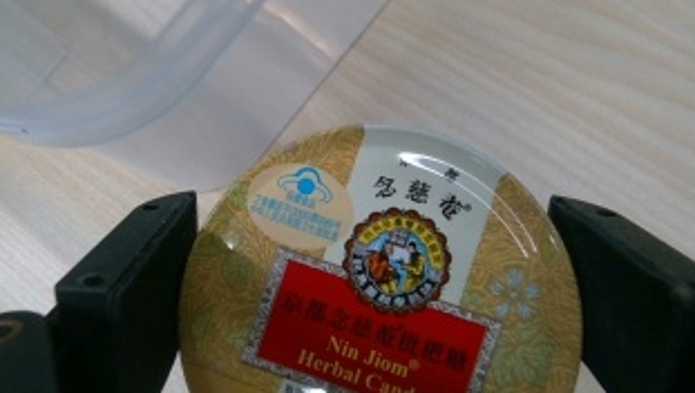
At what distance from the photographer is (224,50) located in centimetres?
19.7

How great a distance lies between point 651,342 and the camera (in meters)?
0.070

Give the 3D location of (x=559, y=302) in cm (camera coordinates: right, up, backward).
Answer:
(3.1, -1.5, -7.2)

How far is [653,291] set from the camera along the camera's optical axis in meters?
0.069

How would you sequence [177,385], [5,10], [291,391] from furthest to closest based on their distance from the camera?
[5,10]
[177,385]
[291,391]

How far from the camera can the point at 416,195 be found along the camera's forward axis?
0.240 ft

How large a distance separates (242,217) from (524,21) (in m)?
0.171

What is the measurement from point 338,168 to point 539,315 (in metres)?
0.036

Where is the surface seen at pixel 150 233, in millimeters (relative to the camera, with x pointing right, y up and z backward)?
(-31, -6, -76)

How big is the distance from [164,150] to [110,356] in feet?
0.462

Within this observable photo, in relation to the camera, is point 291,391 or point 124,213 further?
point 124,213

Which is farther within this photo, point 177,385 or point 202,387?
point 177,385

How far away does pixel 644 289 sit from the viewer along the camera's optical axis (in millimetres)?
71

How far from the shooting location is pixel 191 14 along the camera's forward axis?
7.84 inches

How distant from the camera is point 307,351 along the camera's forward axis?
0.072 meters

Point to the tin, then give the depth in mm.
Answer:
(381, 298), 72 mm

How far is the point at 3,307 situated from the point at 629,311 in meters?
0.205

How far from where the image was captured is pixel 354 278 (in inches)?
2.85
